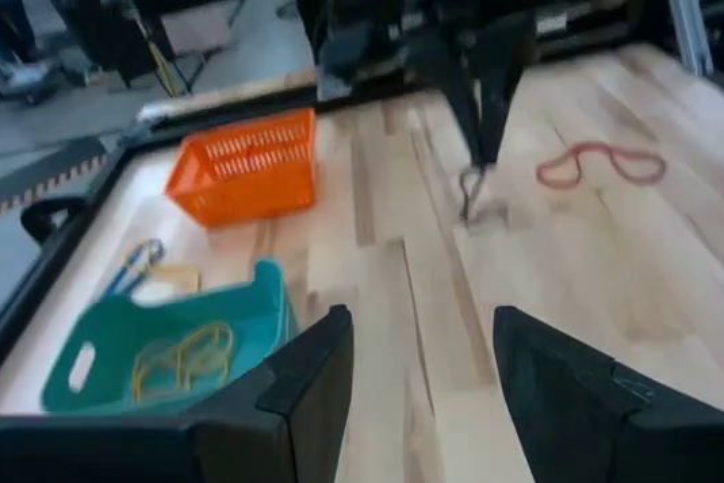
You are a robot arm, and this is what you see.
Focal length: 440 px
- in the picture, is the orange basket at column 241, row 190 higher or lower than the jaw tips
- Higher.
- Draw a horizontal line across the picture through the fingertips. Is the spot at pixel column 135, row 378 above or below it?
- Below.
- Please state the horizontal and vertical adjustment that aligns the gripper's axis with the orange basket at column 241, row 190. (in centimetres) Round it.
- Left: 15 centimetres; down: 4 centimetres.
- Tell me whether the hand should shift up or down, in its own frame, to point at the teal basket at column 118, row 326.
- Down.
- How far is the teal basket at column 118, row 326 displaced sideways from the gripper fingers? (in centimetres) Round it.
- Left: 21 centimetres.
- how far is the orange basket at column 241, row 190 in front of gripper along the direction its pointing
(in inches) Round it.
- 13 inches.
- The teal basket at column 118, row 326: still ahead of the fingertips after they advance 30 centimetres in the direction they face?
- No.
